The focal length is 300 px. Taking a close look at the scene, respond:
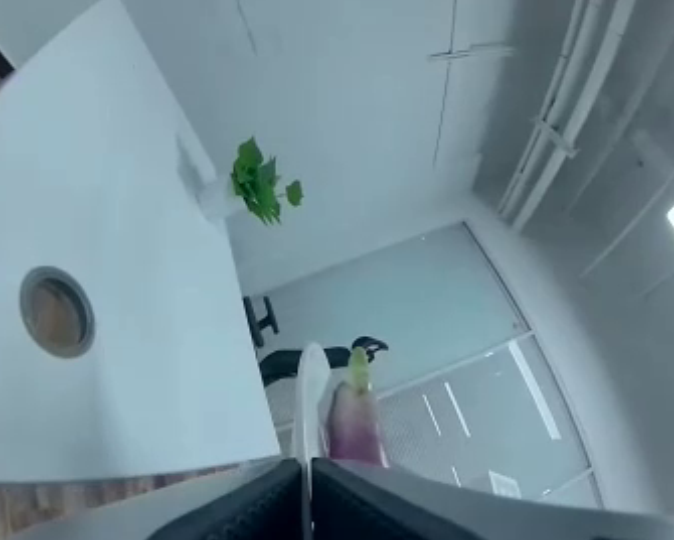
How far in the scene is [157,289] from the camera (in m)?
0.321

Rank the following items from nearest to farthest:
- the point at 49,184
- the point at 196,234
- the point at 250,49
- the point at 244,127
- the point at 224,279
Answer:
the point at 49,184 → the point at 196,234 → the point at 224,279 → the point at 250,49 → the point at 244,127

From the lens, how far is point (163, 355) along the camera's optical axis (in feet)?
0.914

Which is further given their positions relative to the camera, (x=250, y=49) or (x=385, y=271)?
(x=385, y=271)

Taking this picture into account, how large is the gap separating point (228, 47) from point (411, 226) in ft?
6.394

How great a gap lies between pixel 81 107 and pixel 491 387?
2438 mm

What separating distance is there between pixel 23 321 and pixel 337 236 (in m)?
2.447

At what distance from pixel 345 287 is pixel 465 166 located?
143.4cm

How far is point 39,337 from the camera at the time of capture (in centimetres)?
13.5

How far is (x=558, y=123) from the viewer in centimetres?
174.7

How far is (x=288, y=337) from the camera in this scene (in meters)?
2.303

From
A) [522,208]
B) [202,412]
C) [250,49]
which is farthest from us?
[522,208]

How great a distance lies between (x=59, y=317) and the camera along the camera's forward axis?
0.520ft

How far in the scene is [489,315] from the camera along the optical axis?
88.02 inches

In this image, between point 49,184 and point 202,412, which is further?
point 202,412

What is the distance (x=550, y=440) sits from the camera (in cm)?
174.8

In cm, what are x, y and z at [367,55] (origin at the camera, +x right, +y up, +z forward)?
(17.9, 112.8, 147.1)

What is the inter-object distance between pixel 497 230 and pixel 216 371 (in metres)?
2.735

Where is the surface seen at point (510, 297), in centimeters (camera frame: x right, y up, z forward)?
(137.5, -18.7, 228.4)

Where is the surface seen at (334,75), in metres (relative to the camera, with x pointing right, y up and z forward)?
(0.009, 1.025, 1.501)

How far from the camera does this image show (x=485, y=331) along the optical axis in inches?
85.77

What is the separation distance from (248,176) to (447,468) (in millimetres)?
2116

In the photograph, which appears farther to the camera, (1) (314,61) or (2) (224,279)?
(1) (314,61)
